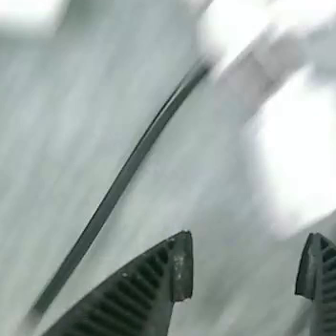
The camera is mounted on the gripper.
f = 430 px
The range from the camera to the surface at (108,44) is 6 inches.
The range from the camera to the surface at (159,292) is 4 inches.
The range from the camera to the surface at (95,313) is 4 inches.
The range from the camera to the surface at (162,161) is 7 inches.
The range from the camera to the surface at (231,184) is 7 inches.
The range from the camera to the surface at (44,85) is 6 inches.
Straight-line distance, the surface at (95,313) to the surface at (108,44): 4 inches.
